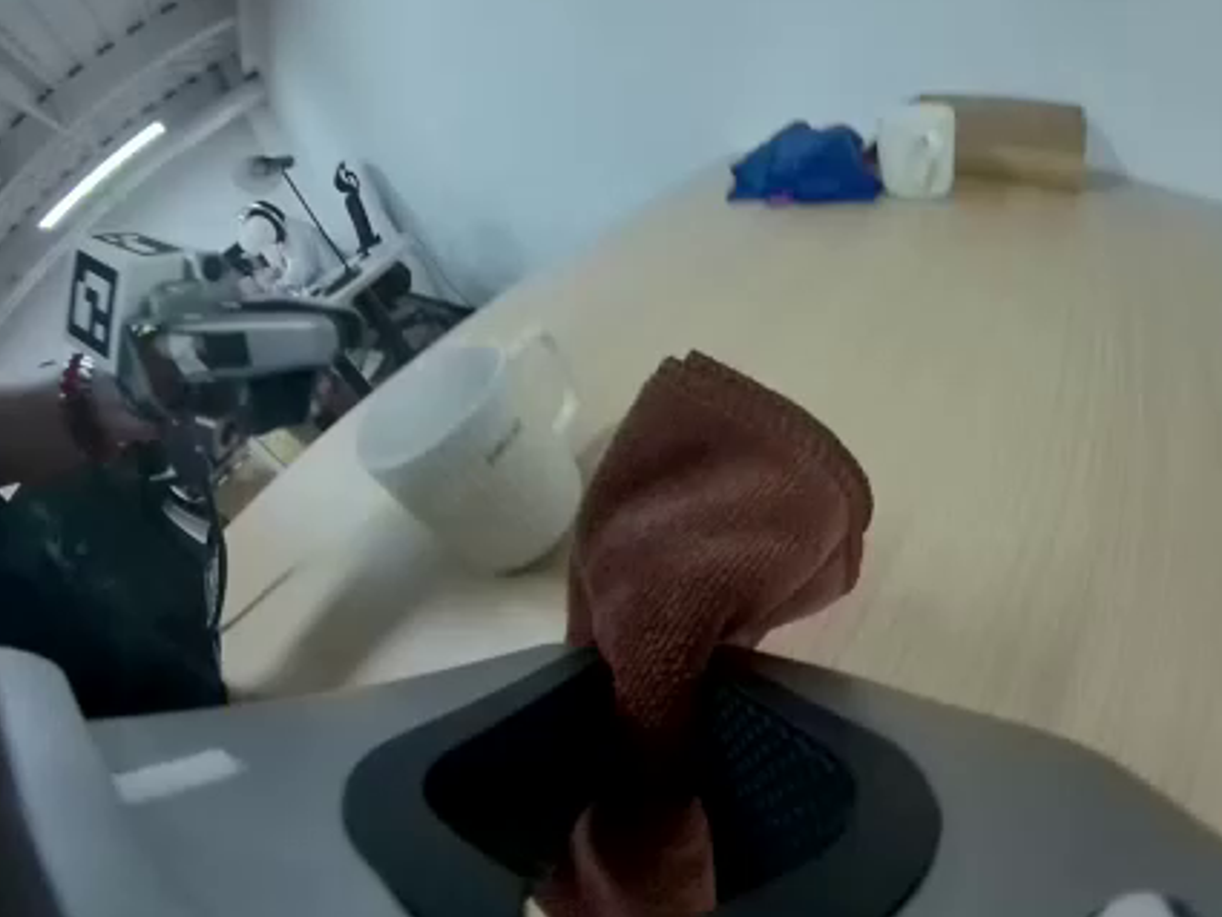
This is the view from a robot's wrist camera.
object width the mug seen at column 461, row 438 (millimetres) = 96
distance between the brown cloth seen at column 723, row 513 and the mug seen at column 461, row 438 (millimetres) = 125
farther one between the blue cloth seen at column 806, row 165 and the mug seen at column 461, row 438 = blue cloth
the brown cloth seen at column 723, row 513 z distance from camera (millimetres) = 99
